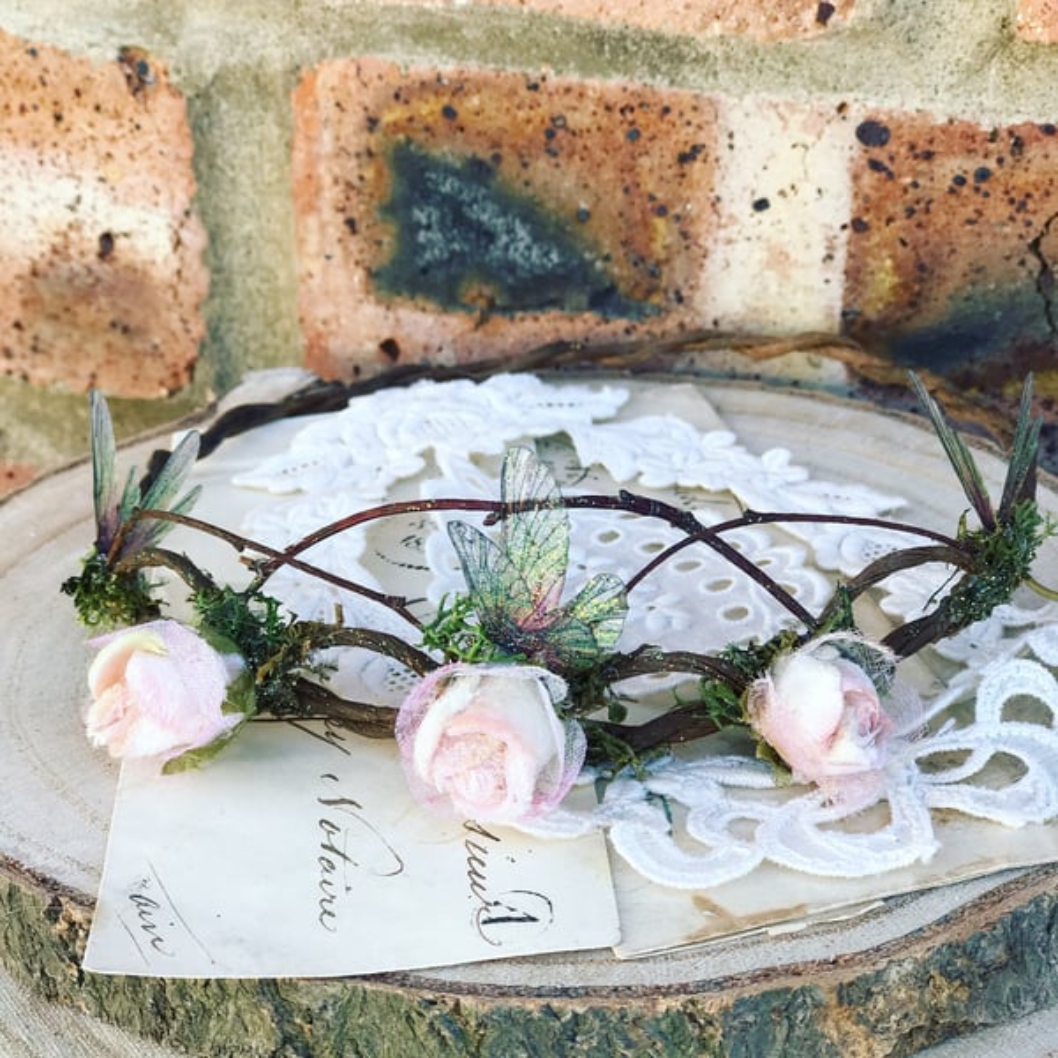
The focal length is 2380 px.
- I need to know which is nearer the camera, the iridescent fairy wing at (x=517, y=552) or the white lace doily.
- The iridescent fairy wing
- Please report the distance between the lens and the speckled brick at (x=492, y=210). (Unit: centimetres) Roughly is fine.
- About 58cm
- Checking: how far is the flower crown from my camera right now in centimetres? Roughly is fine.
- About 40cm
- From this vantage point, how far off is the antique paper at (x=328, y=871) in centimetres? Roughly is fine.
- About 41cm
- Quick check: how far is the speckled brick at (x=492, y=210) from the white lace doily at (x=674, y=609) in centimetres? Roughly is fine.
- About 14cm
